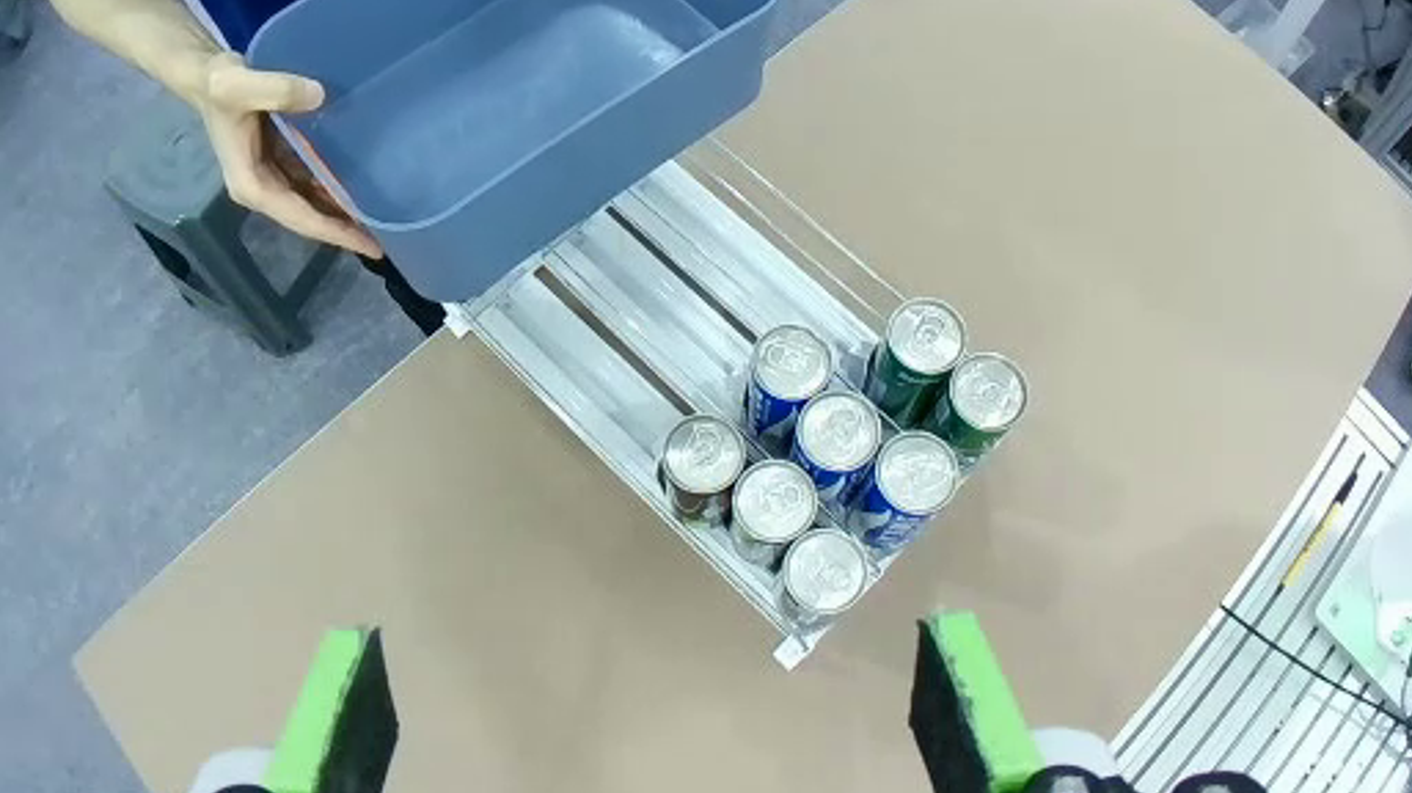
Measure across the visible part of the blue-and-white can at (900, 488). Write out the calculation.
True span ~ 4.6 cm
Edge pixels: (876, 464), (928, 517)
Span in the image = sqrt((928 - 876)**2 + (517 - 464)**2) = 74 px
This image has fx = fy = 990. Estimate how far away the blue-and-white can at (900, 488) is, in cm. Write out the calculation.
Depth = focal length * true span / span in the image = 990 * 4.6 / 74 = 61.5 cm
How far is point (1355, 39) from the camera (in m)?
1.959
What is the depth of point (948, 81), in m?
0.849
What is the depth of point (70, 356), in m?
1.771
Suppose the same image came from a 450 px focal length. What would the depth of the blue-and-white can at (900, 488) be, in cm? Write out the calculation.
Depth = focal length * true span / span in the image = 450 * 4.6 / 74 = 28.0 cm
